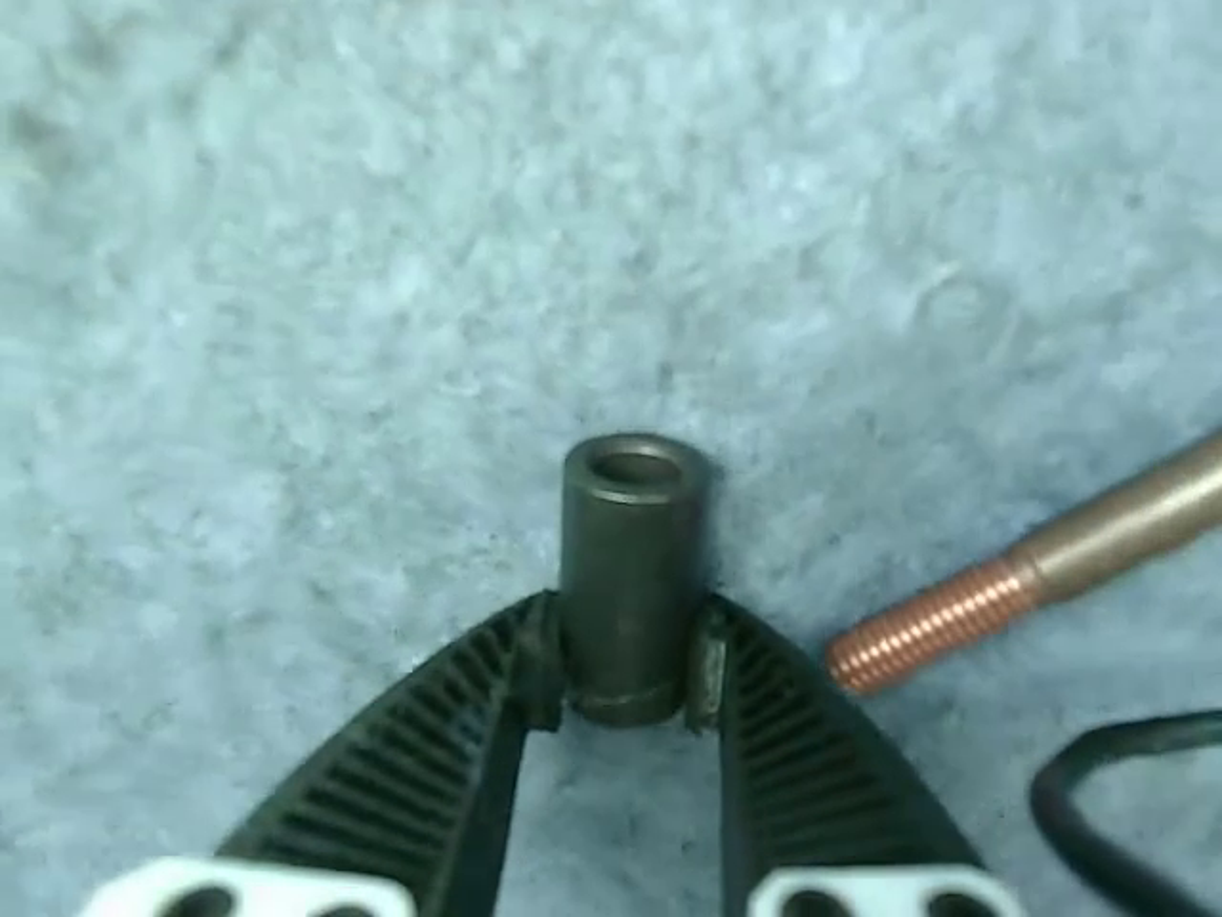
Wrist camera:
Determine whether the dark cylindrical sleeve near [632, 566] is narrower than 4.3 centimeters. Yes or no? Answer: yes
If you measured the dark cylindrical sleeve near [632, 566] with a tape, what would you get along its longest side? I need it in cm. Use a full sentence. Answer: The maximum extent of the dark cylindrical sleeve near [632, 566] is roughly 3.7 centimeters.
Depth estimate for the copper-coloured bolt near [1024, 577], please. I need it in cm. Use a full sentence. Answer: Looking through the camera, the copper-coloured bolt near [1024, 577] is about 10.6 centimeters away.
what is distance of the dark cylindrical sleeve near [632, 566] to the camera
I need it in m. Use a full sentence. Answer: From the viewpoint of this photo, the dark cylindrical sleeve near [632, 566] is 0.098 meters away.
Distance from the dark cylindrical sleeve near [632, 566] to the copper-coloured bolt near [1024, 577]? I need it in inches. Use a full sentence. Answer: As the crow flies, the copper-coloured bolt near [1024, 577] to the dark cylindrical sleeve near [632, 566] is 1.9 inches.
